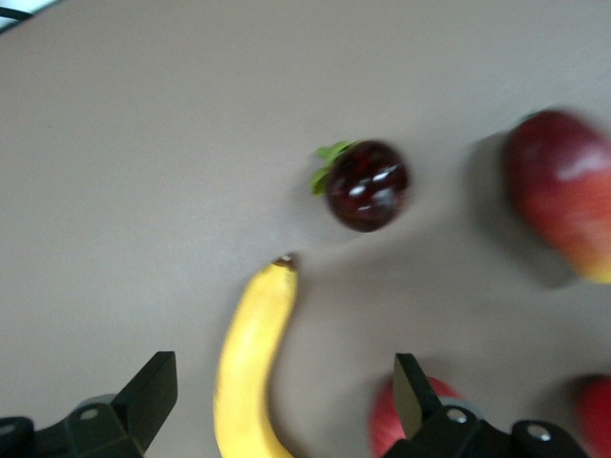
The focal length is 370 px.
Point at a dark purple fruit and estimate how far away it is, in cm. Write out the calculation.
Pixel: (368, 178)
Endpoints: (336, 216), (398, 154)
Span in pixels = √((398 − 336)² + (216 − 154)²) = 88 px
Real span ≈ 5.8 cm
Distance = focal length × real span / span in pixels = 370 × 5.8 / 88 = 24.4 cm
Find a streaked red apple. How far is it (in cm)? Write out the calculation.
Pixel: (557, 156)
Endpoints: (557, 110), (557, 249)
Span in pixels = 249 − 110 = 139 px
Real span ≈ 9.0 cm
Distance = focal length × real span / span in pixels = 370 × 9.0 / 139 = 24.0 cm
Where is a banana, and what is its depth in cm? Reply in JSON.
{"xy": [244, 433], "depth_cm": 25.9}
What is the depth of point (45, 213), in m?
0.30
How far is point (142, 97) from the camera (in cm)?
28.9
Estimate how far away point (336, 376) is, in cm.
29.2
